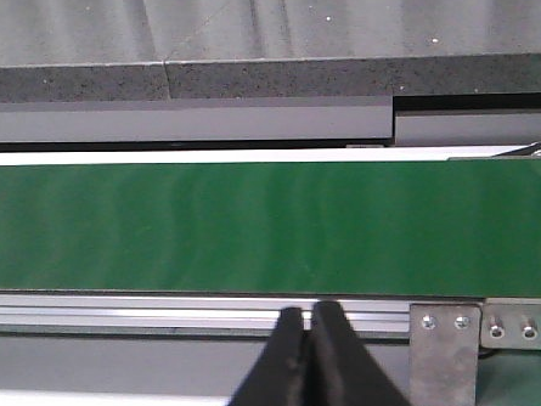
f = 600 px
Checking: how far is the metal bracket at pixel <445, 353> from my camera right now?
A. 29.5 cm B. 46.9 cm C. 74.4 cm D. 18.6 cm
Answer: A
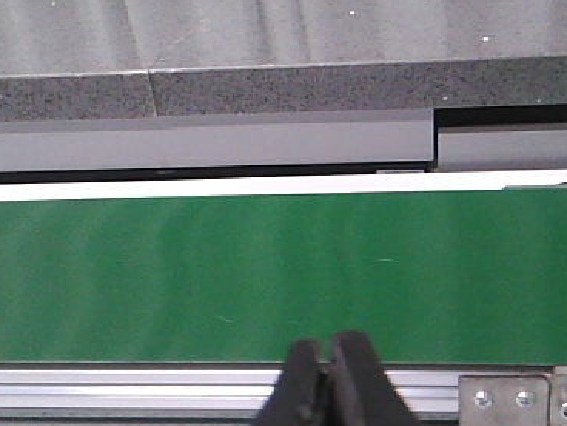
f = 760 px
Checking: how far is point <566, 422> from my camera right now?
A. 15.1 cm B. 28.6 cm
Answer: B
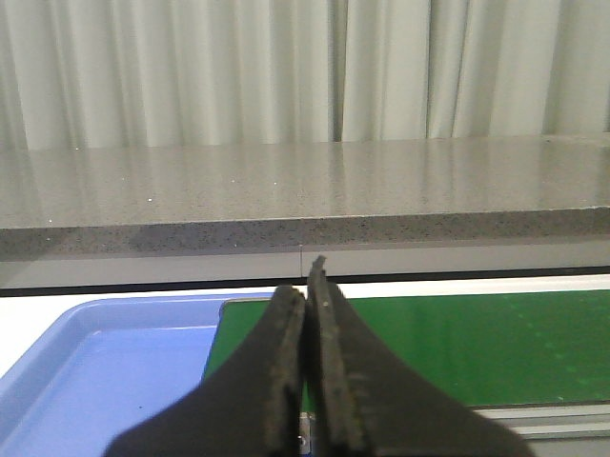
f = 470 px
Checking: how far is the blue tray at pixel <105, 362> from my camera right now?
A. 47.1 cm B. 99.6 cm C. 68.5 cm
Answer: A
